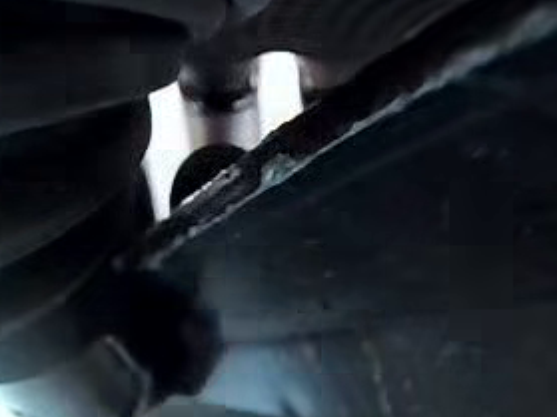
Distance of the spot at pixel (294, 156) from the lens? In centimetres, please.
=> Roughly 6.1cm.
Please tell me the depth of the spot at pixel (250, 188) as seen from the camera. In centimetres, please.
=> I'd estimate 6.5cm.
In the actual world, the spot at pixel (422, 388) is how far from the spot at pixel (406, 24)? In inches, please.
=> It's about 1.6in.
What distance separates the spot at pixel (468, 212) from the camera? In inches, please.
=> About 2.2in.
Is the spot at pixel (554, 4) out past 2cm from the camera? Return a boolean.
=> true
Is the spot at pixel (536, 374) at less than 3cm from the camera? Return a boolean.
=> false
